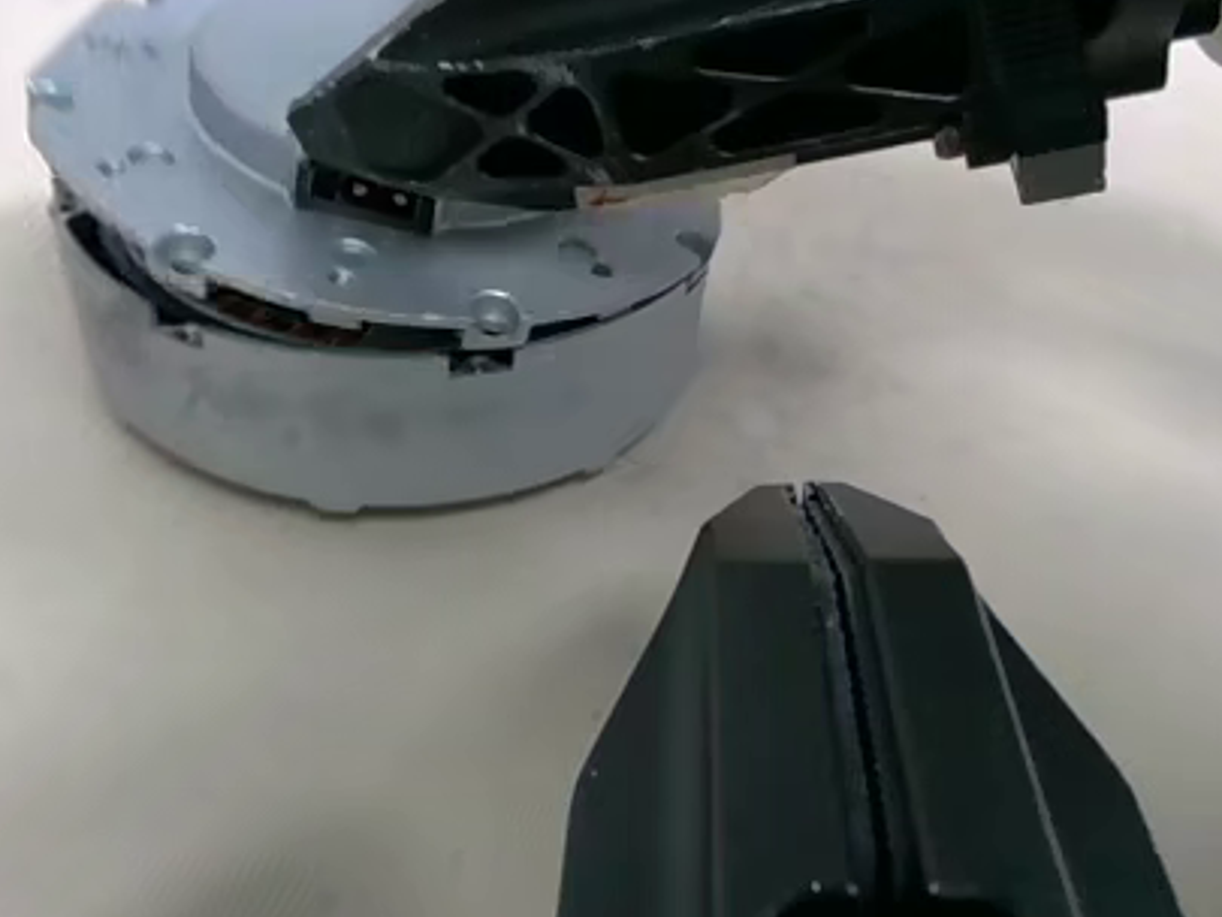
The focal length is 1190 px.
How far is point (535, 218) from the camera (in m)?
0.145
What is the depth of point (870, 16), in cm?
10.9
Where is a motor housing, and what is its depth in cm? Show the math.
Pixel: (354, 375)
Opposite edges: (58, 253), (721, 220)
Apparent size = √((721 − 58)² + (253 − 220)²) = 664 px
True size ≈ 8.3 cm
Depth = focal length × true size / apparent size = 1190 × 8.3 / 664 = 14.9 cm
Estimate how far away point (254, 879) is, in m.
0.115
